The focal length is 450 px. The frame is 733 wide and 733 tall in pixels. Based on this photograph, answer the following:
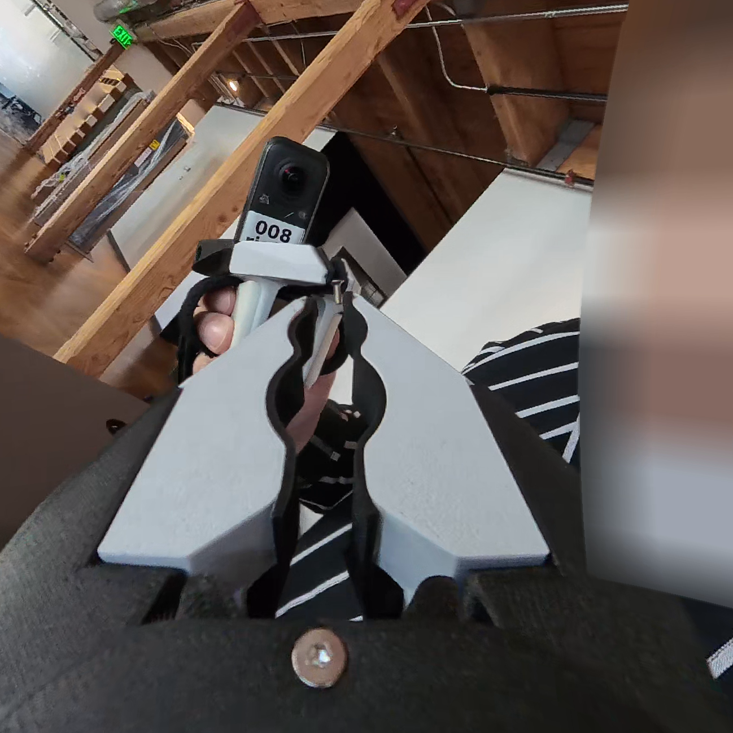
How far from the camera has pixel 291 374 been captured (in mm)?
102

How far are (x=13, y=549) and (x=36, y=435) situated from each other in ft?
0.95

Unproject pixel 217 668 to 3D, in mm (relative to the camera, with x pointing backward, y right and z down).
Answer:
(-50, -17, 32)

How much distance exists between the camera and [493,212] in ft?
10.09

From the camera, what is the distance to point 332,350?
260 millimetres

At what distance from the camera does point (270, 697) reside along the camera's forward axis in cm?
4.9

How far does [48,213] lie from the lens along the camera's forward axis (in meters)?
4.47

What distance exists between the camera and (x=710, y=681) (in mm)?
57

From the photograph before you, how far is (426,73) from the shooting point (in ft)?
12.09

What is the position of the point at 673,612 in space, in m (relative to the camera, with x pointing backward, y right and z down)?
(-0.063, 0.038, 0.030)

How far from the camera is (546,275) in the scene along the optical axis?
2587 millimetres

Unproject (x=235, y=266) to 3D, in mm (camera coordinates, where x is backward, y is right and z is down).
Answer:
(-190, -58, -45)

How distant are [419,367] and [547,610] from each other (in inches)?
2.06

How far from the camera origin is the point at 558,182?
9.609 feet
